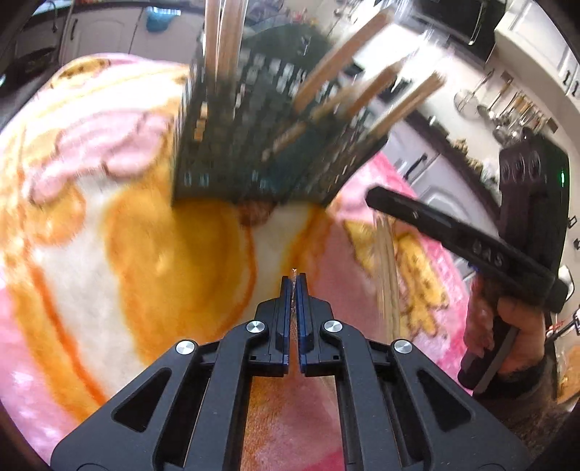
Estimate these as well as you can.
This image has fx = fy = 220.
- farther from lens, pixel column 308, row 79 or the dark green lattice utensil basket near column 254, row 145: the dark green lattice utensil basket near column 254, row 145
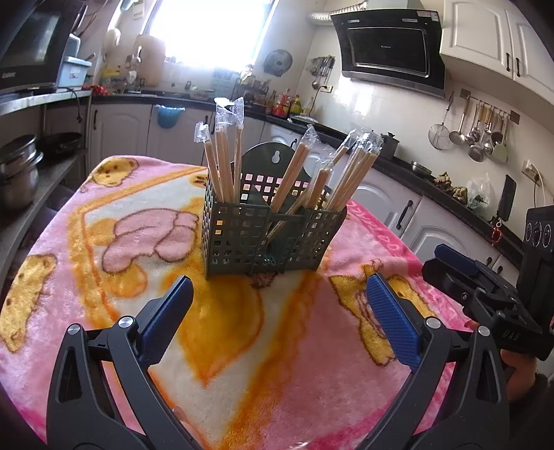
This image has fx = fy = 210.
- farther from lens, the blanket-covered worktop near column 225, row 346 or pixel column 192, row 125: pixel column 192, row 125
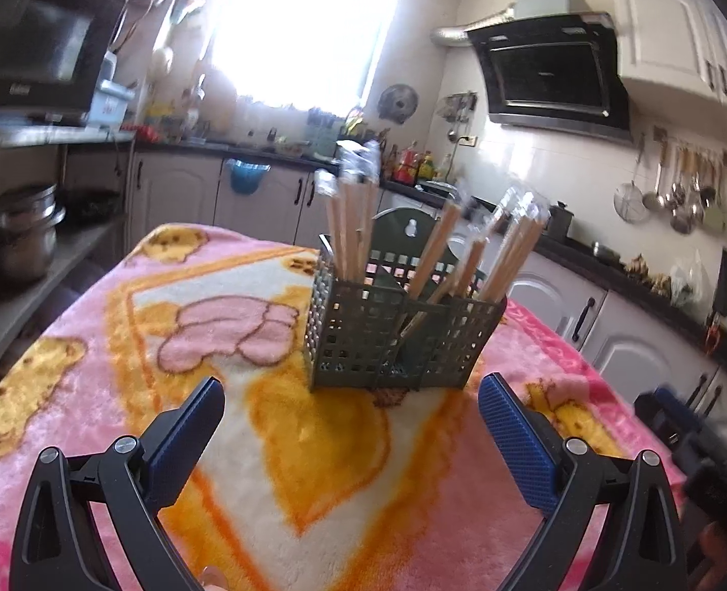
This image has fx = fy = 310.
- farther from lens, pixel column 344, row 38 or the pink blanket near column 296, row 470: pixel column 344, row 38
